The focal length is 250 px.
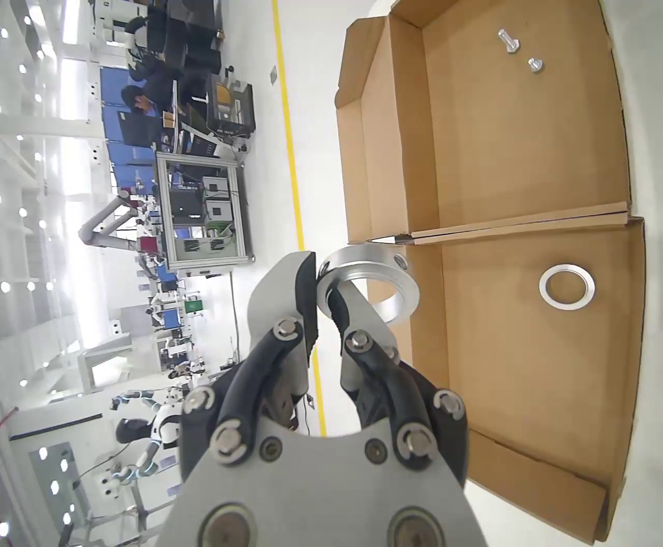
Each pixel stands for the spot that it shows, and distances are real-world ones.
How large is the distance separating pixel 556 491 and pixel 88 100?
7407 millimetres

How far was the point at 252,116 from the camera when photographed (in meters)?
2.557

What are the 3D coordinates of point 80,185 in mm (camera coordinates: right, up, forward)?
(-5027, 1898, 4791)

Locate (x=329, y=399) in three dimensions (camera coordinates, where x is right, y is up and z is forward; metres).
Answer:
(0.049, -0.990, 1.987)

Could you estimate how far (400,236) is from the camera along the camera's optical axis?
14.10 inches

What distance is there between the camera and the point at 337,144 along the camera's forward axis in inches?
61.44

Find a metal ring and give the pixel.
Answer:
(406,293)

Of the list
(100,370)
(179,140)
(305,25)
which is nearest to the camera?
(305,25)

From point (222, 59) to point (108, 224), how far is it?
2.651 m

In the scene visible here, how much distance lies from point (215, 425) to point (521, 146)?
38.7cm

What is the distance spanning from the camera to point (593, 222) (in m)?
0.189

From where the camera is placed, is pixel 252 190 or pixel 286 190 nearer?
pixel 286 190

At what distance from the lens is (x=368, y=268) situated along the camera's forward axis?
11.2 centimetres

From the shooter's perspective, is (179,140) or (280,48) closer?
(280,48)

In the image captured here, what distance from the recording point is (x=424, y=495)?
0.051 m

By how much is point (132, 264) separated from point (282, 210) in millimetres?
4955

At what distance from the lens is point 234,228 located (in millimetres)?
2942

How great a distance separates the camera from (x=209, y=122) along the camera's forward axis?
239.5 centimetres
